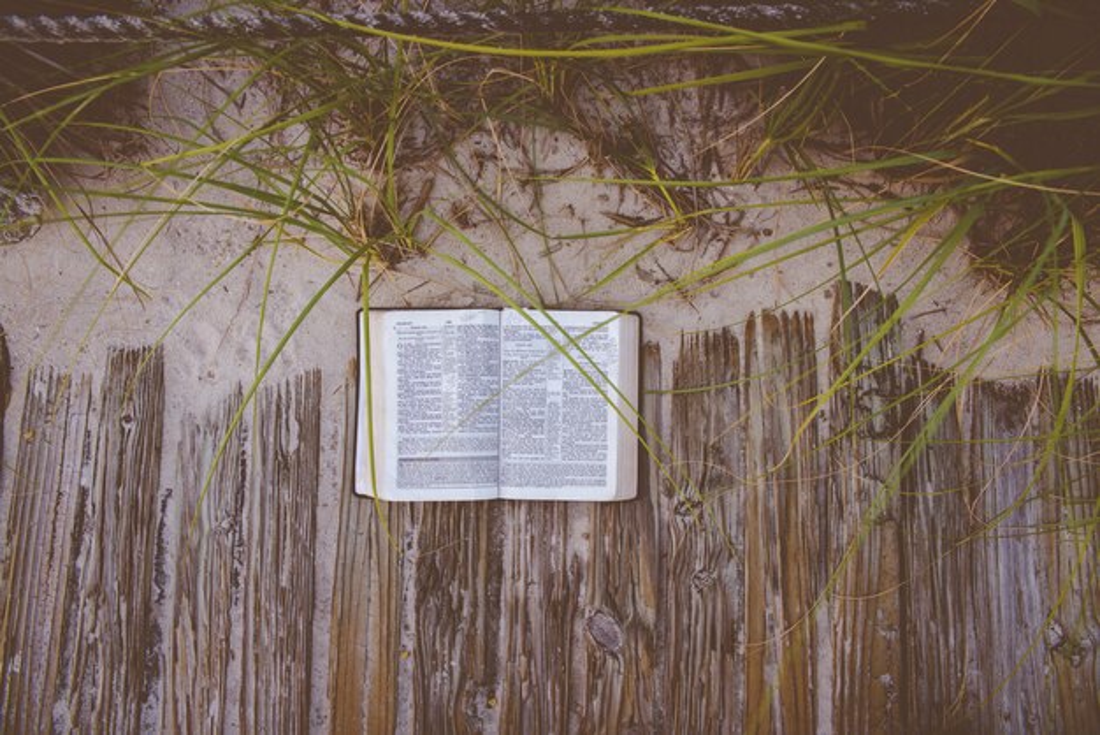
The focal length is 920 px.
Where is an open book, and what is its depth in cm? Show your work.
Position in the image: (499, 405)
Edge pixels: (359, 408), (636, 401)
Size in the image = sqrt((636 - 359)^2 + (408 - 401)^2) = 277 px
Physical size: about 31.0 cm
Depth = focal length * physical size / size in the image = 920 * 31.0 / 277 = 103.0 cm
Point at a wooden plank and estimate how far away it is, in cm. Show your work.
Position in the image: (1005, 563)
Edge pixels: (1002, 387), (1009, 728)
Size in the image = sqrt((1009 - 1002)^2 + (728 - 387)^2) = 341 px
Physical size: about 37.9 cm
Depth = focal length * physical size / size in the image = 920 * 37.9 / 341 = 102.3 cm
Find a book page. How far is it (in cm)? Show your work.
Position in the image: (434, 405)
Edge pixels: (431, 498), (438, 312)
Size in the image = sqrt((438 - 431)^2 + (498 - 312)^2) = 186 px
Physical size: about 20.8 cm
Depth = focal length * physical size / size in the image = 920 * 20.8 / 186 = 102.9 cm
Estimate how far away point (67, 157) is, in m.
1.05
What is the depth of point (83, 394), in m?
1.06
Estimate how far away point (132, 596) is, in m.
1.04
